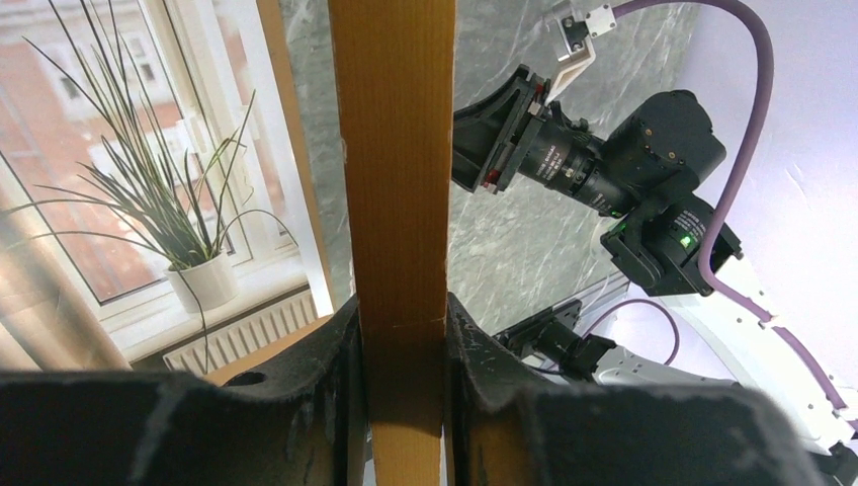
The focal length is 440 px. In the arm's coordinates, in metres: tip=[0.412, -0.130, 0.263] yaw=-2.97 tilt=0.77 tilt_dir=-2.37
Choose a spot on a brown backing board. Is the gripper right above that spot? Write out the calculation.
Brown backing board: pixel (392, 34)
Spot straight below the gripper: (212, 146)
Offset right in the image ≈ -0.027 m (as if seen from straight overhead; perspective puts the point's pixel right of the landing spot)
Offset up in the image ≈ 0.082 m
Image right, in the arm's axes = (cos(yaw), sin(yaw)) = (cos(-2.97), sin(-2.97)) = (-0.985, -0.171)
Image up, in the arm's axes = (-sin(yaw), cos(yaw)) = (0.171, -0.985)
Move = offset right × image right + offset up × image up = -0.027 × (-0.985, -0.171) + 0.082 × (0.171, -0.985) = (0.041, -0.076) m
New position = tip + move = (0.412, -0.130) + (0.041, -0.076) = (0.453, -0.206) m
Length of the move = √(0.041² + (-0.076)²) = 0.086 m
Lined up (within 0.02 m)? 0.086 ≥ 0.02, so no
